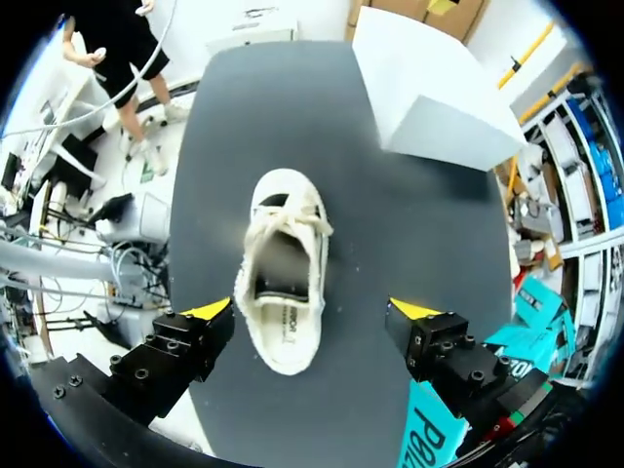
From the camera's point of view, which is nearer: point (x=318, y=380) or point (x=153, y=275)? point (x=318, y=380)
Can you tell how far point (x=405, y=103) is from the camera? 21.5 centimeters
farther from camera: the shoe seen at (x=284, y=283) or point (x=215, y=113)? point (x=215, y=113)
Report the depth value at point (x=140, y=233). 69.4 centimeters
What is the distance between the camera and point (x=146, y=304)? 71.5 centimeters
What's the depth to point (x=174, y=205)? 28.7 centimeters
